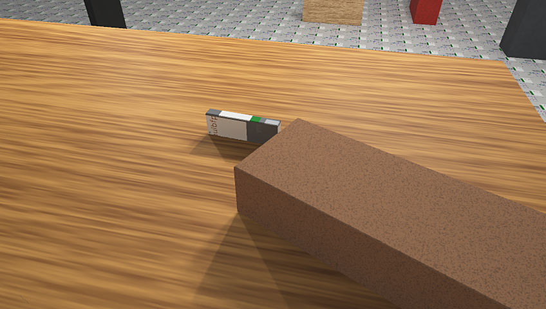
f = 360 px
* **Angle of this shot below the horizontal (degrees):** 38
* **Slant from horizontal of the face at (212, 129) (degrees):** 90
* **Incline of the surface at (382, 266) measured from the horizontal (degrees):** 90
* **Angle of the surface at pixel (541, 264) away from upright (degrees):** 90
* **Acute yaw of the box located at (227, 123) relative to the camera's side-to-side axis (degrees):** 17
